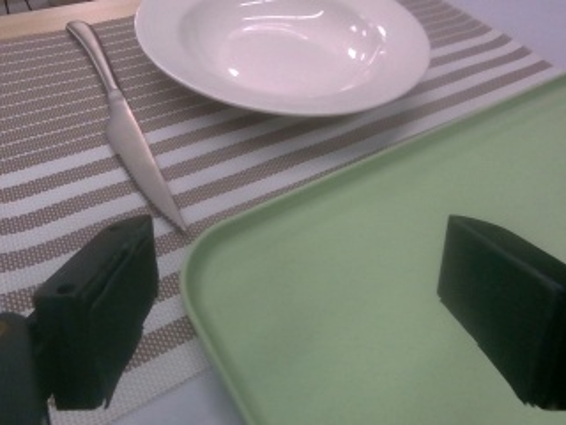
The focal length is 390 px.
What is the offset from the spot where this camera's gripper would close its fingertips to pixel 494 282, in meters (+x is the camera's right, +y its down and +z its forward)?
(0.042, 0.007, -0.031)

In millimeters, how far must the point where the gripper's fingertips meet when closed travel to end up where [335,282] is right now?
84

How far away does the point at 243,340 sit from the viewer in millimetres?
166

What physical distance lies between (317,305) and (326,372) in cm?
3.0

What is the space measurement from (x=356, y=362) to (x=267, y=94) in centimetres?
16.0

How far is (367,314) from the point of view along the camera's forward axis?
18.2 centimetres

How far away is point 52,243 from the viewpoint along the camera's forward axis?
0.183 meters

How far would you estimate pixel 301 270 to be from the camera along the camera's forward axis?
7.52 inches

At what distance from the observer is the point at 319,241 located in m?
0.202

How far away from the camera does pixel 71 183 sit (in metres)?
0.207

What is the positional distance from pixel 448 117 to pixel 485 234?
225 mm

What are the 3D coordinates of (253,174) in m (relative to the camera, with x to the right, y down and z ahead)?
(-0.018, -0.023, 0.229)

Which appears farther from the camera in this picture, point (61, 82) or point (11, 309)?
point (61, 82)

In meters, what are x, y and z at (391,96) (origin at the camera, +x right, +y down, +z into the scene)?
(0.066, -0.071, 0.238)

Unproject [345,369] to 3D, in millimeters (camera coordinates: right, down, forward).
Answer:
(27, 67, 166)

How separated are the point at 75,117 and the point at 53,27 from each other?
134 mm

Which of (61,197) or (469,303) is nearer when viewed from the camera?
(469,303)

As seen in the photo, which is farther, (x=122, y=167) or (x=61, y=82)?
(x=61, y=82)

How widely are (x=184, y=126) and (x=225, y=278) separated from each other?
0.378ft

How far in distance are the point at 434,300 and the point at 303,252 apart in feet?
0.222

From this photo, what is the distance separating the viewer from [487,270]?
0.281 ft

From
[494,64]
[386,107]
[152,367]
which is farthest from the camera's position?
[494,64]

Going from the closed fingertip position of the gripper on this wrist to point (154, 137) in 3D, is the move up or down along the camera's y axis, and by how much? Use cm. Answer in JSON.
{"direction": "up", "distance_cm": 5.5}

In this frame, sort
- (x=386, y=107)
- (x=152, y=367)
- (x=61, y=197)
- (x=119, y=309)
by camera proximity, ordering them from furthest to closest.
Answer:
(x=386, y=107) → (x=61, y=197) → (x=152, y=367) → (x=119, y=309)

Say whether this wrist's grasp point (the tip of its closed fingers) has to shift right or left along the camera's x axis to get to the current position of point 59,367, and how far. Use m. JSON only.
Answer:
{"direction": "left", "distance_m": 0.041}

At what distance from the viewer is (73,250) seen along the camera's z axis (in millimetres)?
182

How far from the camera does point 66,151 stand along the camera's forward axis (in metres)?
0.220
